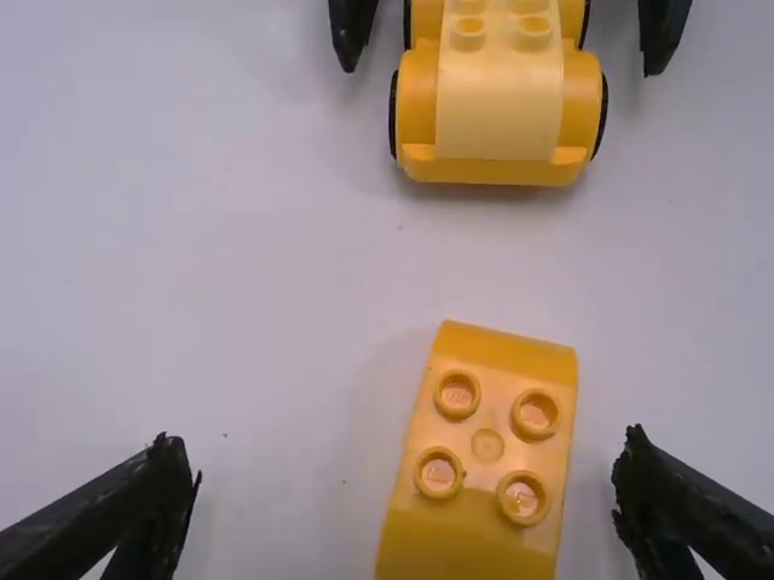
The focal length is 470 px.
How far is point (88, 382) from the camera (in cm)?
12.8
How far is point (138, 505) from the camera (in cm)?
7.6
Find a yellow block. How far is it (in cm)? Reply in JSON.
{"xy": [477, 500], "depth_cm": 8.7}
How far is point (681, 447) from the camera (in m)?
0.110
